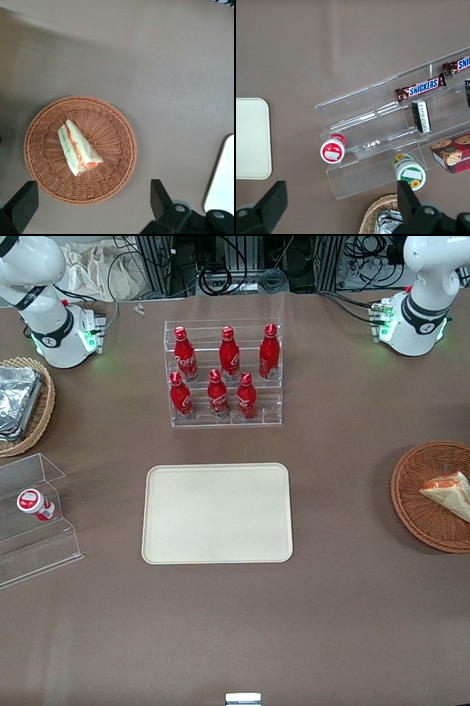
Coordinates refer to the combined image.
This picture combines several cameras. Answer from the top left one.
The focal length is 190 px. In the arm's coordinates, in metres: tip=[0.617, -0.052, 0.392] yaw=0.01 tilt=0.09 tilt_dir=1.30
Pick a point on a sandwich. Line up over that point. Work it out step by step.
Sandwich: at (78, 148)
Where the gripper would land: (112, 126)
Gap right in the picture ~ -0.079 m
Gap up in the picture ~ -0.041 m
Picture right, in the arm's axes = (cos(yaw), sin(yaw)) = (cos(0.01), sin(0.01)) = (1.000, 0.010)
Picture up, in the arm's axes = (-sin(yaw), cos(yaw)) = (-0.010, 1.000)
Move = gap right * picture right + gap up * picture up = -0.079 * (1.000, 0.010) + (-0.041) * (-0.010, 1.000) = (-0.079, -0.042) m
Target = tip + move = (0.617, -0.052) + (-0.079, -0.042) = (0.538, -0.094) m
Distance to move = sqrt((-0.079)**2 + (-0.042)**2) = 0.089 m
Lined up before moving (within 0.02 m)? 0.089 >= 0.02, so no
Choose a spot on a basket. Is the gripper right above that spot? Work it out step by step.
Basket: at (110, 179)
Where the gripper would land: (112, 126)
Gap right in the picture ~ -0.009 m
Gap up in the picture ~ -0.153 m
Picture right, in the arm's axes = (cos(yaw), sin(yaw)) = (cos(0.01), sin(0.01)) = (1.000, 0.010)
Picture up, in the arm's axes = (-sin(yaw), cos(yaw)) = (-0.010, 1.000)
Move = gap right * picture right + gap up * picture up = -0.009 * (1.000, 0.010) + (-0.153) * (-0.010, 1.000) = (-0.007, -0.153) m
Target = tip + move = (0.617, -0.052) + (-0.007, -0.153) = (0.610, -0.205) m
Distance to move = sqrt((-0.007)**2 + (-0.153)**2) = 0.153 m
Lined up (within 0.02 m)? 0.153 >= 0.02, so no
